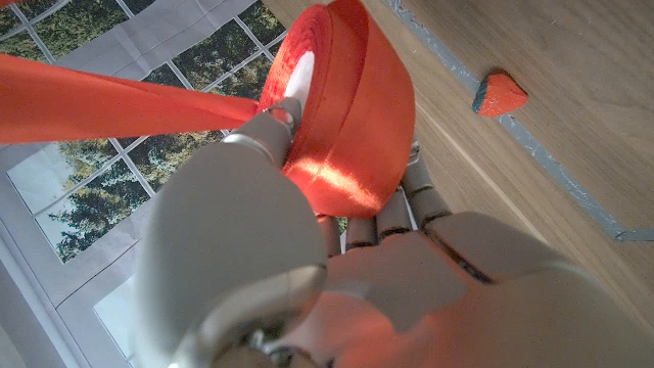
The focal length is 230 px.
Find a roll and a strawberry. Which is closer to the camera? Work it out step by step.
Roll: pixel (347, 102), depth ≈ 9.7 cm
Strawberry: pixel (498, 94), depth ≈ 25.2 cm
Depths: 9.7 < 25.2
Answer: roll
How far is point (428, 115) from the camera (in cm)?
39.4
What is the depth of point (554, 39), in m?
0.212
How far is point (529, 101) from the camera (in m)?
0.260
